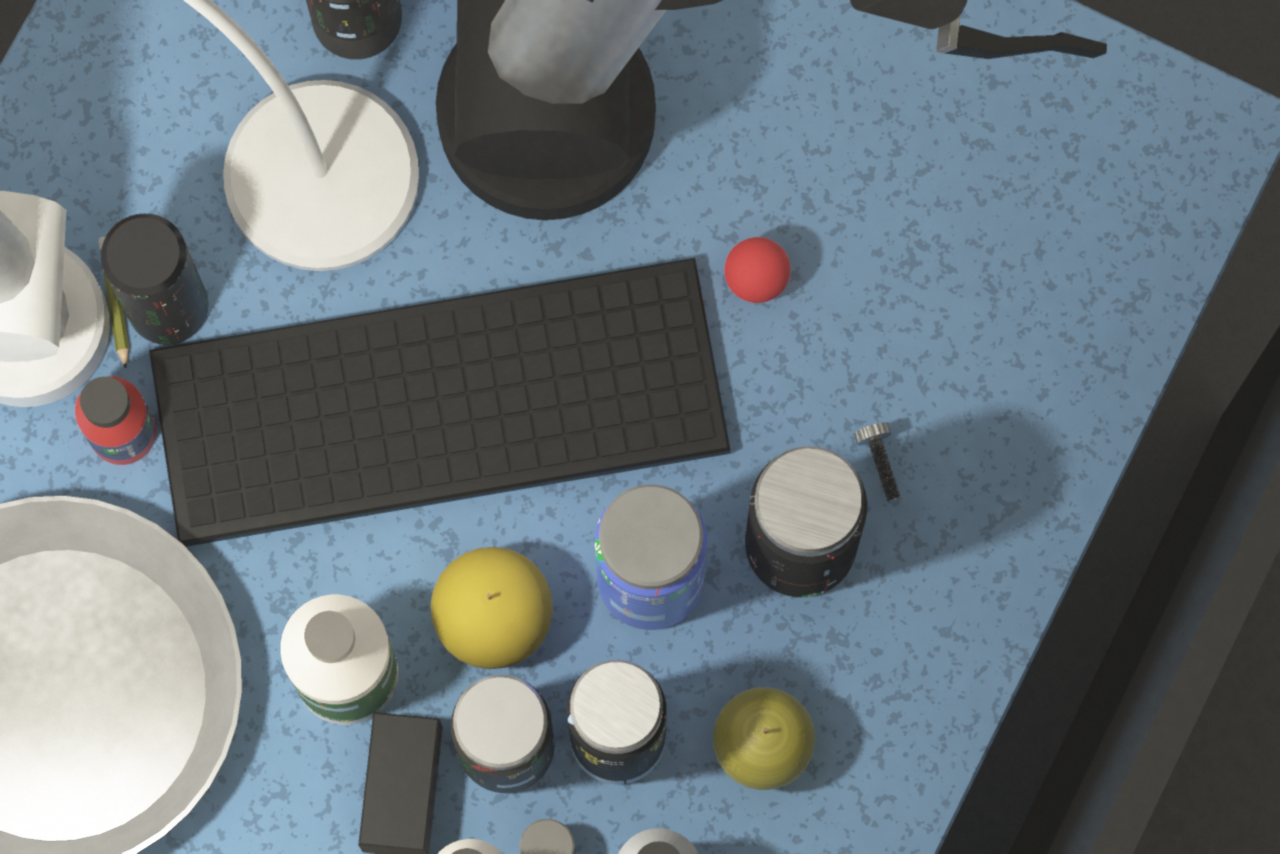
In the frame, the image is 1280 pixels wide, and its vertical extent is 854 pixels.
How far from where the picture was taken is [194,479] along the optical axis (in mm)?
2528

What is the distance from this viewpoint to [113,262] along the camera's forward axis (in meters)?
2.439

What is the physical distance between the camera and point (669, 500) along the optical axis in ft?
7.844

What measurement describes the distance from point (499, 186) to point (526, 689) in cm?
34.8

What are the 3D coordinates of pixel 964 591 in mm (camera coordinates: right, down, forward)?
(207, 105, 2529)

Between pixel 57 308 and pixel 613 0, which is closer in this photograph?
pixel 613 0

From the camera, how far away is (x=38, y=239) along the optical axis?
95.20 inches

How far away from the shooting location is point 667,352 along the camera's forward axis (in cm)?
254.6

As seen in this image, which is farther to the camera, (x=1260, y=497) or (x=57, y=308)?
(x=57, y=308)

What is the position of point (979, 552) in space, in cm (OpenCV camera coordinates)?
(21.8, 8.0, 253.5)

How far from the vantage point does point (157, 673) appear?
2514mm

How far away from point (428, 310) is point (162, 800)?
357 mm

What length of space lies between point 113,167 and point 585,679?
1.636 feet

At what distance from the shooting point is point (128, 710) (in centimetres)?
250.9

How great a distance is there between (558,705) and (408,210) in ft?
1.107

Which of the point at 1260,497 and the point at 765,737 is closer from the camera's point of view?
the point at 1260,497

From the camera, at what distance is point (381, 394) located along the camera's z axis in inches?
100.02

